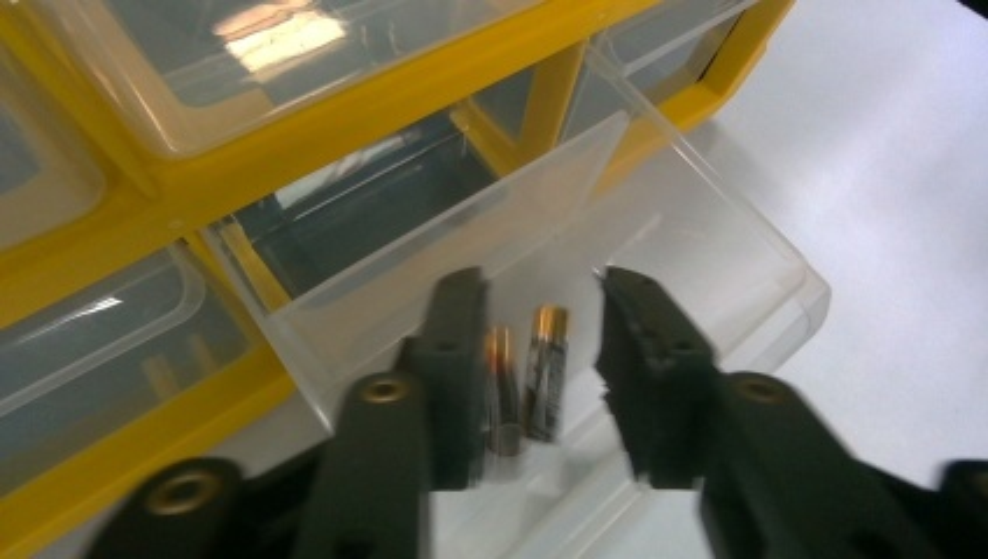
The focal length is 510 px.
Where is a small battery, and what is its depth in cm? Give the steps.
Pixel: (546, 352)
Opposite edges: (539, 438), (551, 306)
Apparent size = sqrt((551 - 539)^2 + (438 - 306)^2) = 133 px
Real size: about 4.7 cm
Distance from the camera = focal length * real size / apparent size = 510 * 4.7 / 133 = 18.0 cm
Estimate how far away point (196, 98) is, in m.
0.096
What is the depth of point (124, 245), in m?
0.097
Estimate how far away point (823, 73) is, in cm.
31.7
